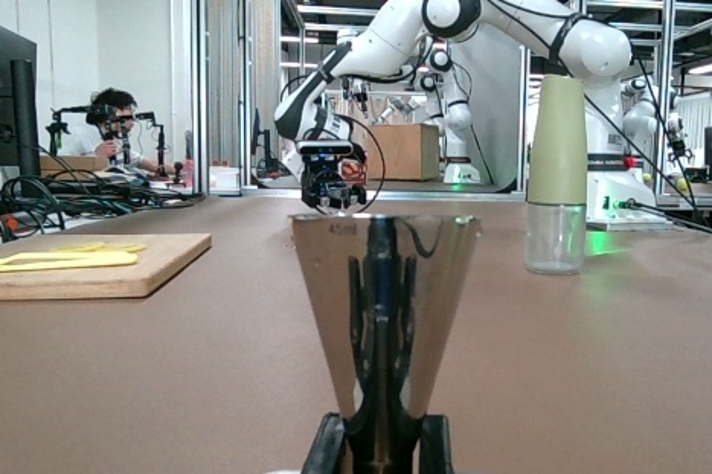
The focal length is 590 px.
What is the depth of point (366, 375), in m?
0.123
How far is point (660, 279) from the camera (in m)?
0.678
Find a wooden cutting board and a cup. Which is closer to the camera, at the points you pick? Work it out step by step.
Wooden cutting board: at (139, 276), depth ≈ 55.9 cm
Cup: at (557, 226), depth ≈ 70.7 cm
Compare the depths: 55.9 < 70.7
Closer: wooden cutting board
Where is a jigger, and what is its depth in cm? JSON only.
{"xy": [383, 276], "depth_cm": 11.6}
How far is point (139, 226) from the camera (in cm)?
106.2
